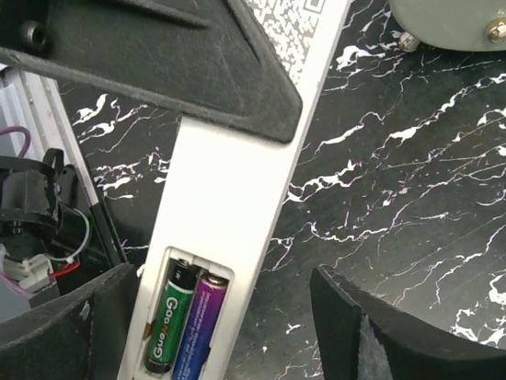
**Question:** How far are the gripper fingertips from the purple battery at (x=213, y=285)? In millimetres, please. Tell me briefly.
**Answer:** Estimated at 24mm.

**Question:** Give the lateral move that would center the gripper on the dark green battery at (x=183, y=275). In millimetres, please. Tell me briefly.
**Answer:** Around 11mm to the left.

